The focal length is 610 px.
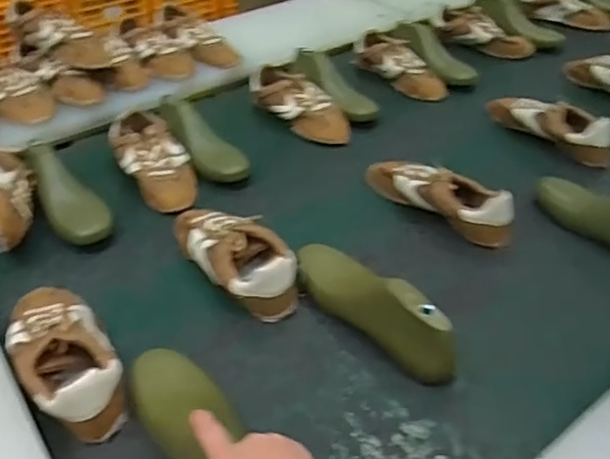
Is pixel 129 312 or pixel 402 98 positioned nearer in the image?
pixel 129 312

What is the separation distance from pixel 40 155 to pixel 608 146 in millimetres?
852

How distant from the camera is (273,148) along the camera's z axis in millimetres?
1008

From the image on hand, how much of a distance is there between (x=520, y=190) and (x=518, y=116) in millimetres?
146

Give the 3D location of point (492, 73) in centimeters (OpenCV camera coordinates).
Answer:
(38.9, -32.3, 124.5)

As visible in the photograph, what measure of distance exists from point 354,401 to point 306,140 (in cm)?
51.7

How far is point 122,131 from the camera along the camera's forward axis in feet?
3.168

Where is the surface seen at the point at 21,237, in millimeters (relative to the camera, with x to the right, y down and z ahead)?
(-367, 11, 793)

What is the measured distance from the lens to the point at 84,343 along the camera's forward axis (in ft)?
2.040

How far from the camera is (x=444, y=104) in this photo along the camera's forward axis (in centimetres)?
113.2

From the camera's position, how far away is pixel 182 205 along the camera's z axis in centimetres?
88.0

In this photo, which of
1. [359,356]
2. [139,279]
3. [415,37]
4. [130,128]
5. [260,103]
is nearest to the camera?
[359,356]

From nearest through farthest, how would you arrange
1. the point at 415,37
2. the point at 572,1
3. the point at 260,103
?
the point at 260,103
the point at 415,37
the point at 572,1

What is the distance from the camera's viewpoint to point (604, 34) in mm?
1411

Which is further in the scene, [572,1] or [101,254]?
[572,1]

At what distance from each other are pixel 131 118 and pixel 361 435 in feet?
2.097

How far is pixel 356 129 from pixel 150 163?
374 millimetres

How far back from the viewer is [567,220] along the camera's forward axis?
84.0 cm

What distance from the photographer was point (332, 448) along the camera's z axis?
1.953 ft

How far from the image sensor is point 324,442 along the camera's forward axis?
0.600 meters

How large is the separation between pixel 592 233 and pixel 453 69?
0.490 metres

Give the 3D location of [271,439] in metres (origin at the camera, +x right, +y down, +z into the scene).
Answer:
(-0.025, 0.158, 0.462)

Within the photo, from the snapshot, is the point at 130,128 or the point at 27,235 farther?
the point at 130,128
